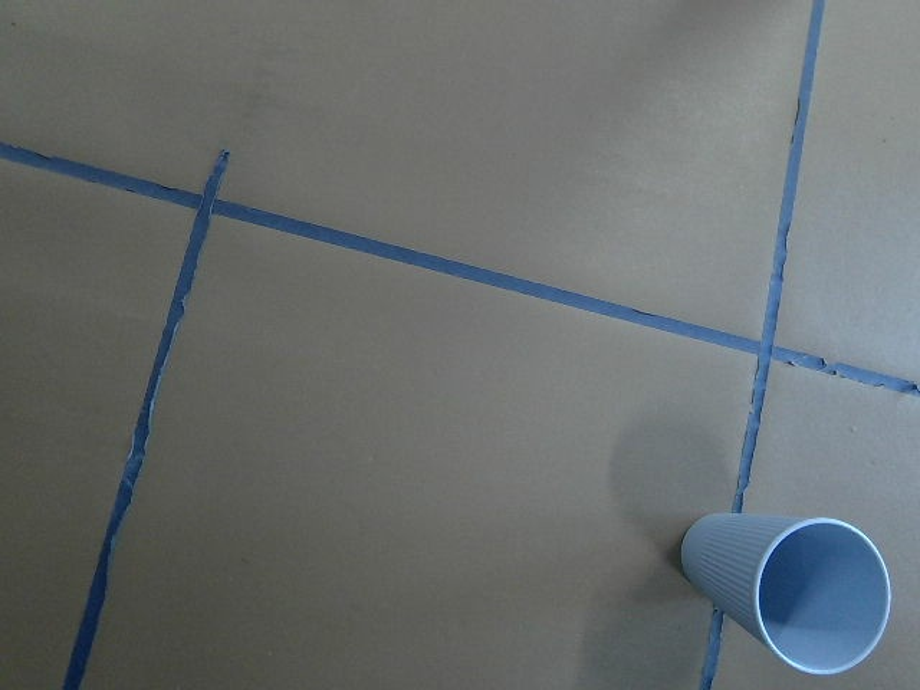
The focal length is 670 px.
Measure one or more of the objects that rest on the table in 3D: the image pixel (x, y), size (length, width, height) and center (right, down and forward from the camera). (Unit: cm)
light blue plastic cup: [817, 592], [8.3, 8.1, 10.4], [19.2, 14.2, 41.4] cm

